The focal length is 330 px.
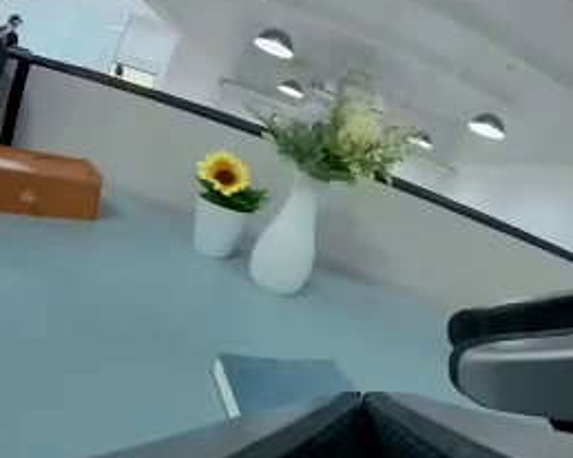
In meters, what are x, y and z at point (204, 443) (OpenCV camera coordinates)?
(-0.020, 0.049, 0.070)

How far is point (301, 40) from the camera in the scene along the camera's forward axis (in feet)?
15.383

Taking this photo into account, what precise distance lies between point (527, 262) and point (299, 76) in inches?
188.35

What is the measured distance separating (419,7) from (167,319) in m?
4.776

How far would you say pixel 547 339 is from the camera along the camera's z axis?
99 millimetres

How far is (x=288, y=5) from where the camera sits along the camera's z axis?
4480 millimetres

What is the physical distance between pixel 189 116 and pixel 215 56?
4.822 metres

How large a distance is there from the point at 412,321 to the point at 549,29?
4.349 m

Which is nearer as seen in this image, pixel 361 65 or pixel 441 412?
pixel 441 412

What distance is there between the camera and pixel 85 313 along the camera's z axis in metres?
0.338

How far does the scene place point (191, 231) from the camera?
28.02 inches

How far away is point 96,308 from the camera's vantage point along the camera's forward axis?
353 millimetres

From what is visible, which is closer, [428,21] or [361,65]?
[428,21]

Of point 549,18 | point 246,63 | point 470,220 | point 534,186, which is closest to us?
point 470,220

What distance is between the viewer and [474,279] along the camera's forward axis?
0.820 m

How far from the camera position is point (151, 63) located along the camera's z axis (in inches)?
195.11

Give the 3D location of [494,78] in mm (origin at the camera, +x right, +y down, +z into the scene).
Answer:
(2929, -2236, 4001)

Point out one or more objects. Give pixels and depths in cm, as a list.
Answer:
- book (284,383): 31.6 cm
